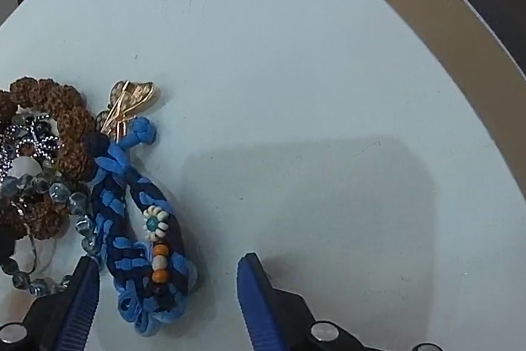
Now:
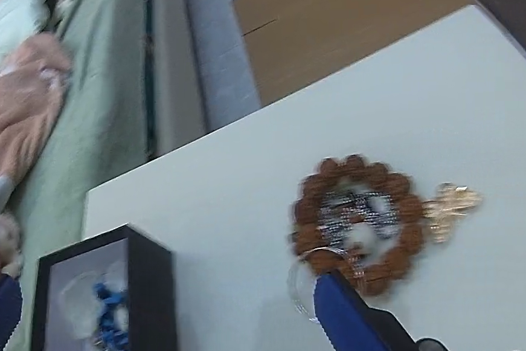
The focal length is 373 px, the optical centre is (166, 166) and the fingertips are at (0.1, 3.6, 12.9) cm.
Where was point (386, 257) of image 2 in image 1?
[49, 189]
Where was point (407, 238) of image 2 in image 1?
[64, 163]
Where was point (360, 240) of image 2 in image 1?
[22, 174]
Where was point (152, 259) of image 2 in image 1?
out of view
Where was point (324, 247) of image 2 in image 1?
out of view
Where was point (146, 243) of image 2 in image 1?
out of view
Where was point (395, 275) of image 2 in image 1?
[62, 209]
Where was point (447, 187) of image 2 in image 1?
[118, 87]
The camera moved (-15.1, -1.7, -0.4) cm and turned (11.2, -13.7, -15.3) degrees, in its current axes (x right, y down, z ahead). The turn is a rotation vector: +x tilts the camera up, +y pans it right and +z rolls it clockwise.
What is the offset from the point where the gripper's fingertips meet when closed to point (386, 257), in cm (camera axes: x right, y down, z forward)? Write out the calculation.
In image 1: (49, 189)
Lens distortion: too large to triangulate
Depth by eye ≈ 18.7 cm
Right of the camera ≈ 13.0 cm
Down from the camera ≈ 5.4 cm
From the fingertips = (right, down, depth) − fingertips = (13.0, 5.4, 18.7) − (0.1, 3.6, 12.9) = (12.9, 1.8, 5.8) cm
Between the fingers? no
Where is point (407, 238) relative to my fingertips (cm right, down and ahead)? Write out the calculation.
In image 1: (64, 163)
Lens distortion: too large to triangulate
Depth by eye ≈ 18.4 cm
Right of the camera ≈ 14.3 cm
Down from the camera ≈ 4.3 cm
From the fingertips = (right, down, depth) − fingertips = (14.3, 4.3, 18.4) − (0.1, 3.6, 12.9) = (14.2, 0.7, 5.5) cm
Between the fingers? no
